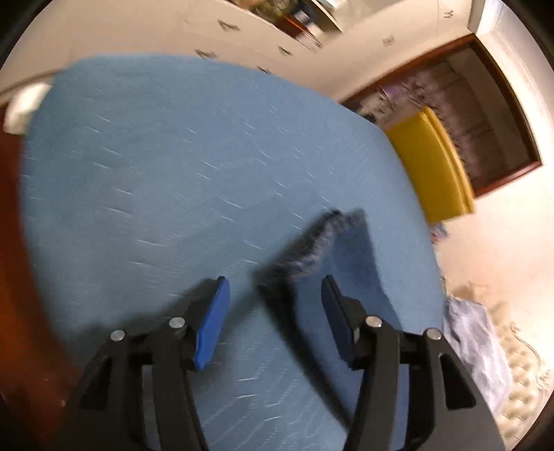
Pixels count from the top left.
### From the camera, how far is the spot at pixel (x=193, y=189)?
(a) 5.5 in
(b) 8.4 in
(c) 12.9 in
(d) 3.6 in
(a) 5.5 in

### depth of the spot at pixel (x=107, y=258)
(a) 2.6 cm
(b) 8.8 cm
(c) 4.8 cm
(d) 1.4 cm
(b) 8.8 cm

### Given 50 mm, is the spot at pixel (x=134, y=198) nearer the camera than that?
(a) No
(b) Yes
(a) No

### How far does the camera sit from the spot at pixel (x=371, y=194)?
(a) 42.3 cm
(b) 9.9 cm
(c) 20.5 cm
(a) 42.3 cm

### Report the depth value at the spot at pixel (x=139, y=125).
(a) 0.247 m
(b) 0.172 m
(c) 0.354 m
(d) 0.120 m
(d) 0.120 m

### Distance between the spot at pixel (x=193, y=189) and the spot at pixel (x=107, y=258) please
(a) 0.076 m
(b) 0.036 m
(a) 0.076 m

